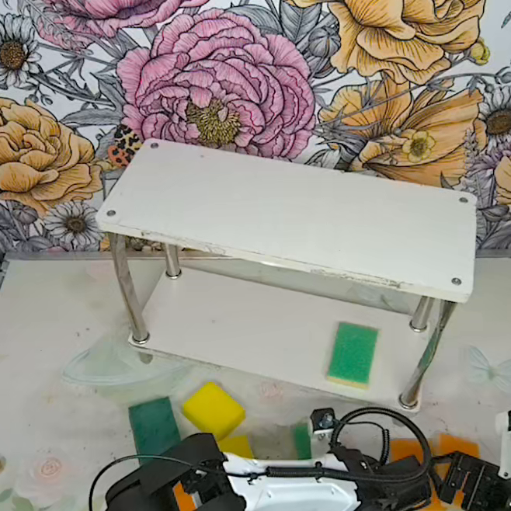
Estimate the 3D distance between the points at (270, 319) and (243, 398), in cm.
14.8
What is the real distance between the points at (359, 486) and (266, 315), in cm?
47.9
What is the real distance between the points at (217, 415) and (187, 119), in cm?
52.0
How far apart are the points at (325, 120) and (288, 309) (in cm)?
34.5
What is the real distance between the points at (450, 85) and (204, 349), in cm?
61.4
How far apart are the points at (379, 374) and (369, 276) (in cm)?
28.4
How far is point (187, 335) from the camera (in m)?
1.029
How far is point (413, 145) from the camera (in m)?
1.093
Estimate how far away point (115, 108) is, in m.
1.035
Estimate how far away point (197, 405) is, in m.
1.001
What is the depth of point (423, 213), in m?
0.814
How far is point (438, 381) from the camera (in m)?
1.045
